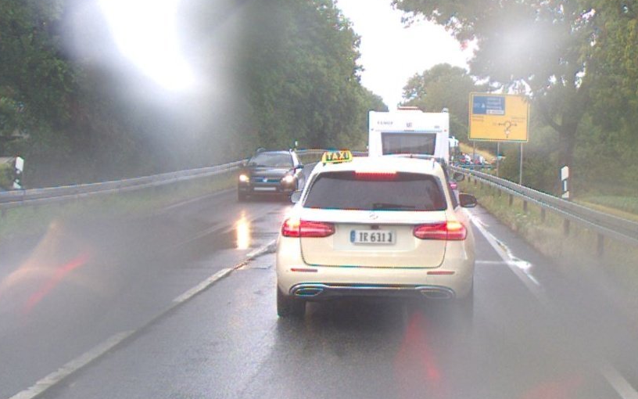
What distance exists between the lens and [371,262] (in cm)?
1081

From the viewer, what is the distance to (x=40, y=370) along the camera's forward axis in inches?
365

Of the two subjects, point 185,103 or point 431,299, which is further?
point 185,103

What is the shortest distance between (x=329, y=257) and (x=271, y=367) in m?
1.71

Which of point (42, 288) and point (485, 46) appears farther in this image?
point (485, 46)

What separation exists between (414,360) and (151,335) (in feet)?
7.65

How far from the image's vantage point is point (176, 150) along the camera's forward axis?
52.4 metres

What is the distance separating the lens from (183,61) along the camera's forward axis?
47.1 metres

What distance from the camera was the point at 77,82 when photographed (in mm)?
36568

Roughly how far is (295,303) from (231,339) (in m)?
0.75

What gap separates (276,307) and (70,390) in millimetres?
2727

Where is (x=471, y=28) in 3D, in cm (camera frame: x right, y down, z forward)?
(528, -563, 4325)

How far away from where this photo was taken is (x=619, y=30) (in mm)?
26150

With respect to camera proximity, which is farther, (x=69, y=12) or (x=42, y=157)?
(x=42, y=157)

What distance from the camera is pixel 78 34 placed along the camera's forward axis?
3690 centimetres

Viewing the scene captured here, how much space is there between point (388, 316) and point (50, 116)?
27.6 metres

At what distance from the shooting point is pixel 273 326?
11.1m

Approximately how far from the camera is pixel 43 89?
3722cm

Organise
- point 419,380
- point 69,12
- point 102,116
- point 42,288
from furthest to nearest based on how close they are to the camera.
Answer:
point 102,116 > point 69,12 > point 42,288 > point 419,380

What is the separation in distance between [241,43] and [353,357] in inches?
1919

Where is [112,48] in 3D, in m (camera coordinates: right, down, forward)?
(-6.00, -4.21, 37.48)

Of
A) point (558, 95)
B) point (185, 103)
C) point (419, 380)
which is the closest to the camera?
point (419, 380)

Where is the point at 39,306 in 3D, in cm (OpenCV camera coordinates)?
(-272, 99, 1274)
